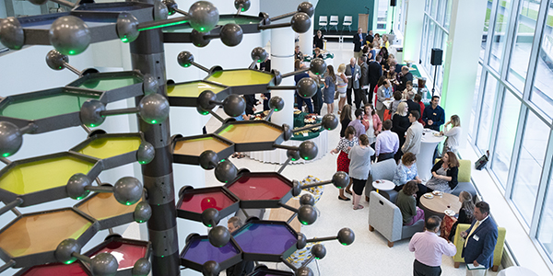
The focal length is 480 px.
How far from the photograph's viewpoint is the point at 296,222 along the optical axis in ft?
21.7

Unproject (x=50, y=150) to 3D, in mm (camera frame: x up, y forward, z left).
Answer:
(-125, 4828, 2265)

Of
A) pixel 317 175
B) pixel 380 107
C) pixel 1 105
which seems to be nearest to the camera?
pixel 1 105

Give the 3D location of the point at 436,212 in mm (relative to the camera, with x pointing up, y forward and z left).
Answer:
(-1060, 6895, -2285)

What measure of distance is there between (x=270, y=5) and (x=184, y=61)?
11.3m

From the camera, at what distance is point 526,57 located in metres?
7.81

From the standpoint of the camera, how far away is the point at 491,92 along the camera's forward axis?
10.4m

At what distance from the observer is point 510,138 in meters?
8.69

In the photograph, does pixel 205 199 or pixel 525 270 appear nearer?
pixel 205 199

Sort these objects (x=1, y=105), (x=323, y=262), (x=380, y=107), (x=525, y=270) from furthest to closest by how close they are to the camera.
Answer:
(x=380, y=107), (x=323, y=262), (x=525, y=270), (x=1, y=105)

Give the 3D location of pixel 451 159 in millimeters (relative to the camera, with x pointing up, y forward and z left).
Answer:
(-331, 7363, -2666)

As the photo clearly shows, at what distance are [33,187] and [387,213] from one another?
6007 mm

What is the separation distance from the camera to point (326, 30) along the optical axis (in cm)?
2644

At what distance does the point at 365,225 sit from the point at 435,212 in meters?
1.12

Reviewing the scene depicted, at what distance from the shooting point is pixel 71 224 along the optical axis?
1.62 metres

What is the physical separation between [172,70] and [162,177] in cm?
229

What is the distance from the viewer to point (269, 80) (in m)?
1.78

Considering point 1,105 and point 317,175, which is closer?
point 1,105

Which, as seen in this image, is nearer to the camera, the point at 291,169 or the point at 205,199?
the point at 205,199

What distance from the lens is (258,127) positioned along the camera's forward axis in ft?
6.51

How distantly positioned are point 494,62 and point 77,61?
7.90 metres

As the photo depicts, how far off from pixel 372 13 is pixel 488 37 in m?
17.0

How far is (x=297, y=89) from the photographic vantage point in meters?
1.73
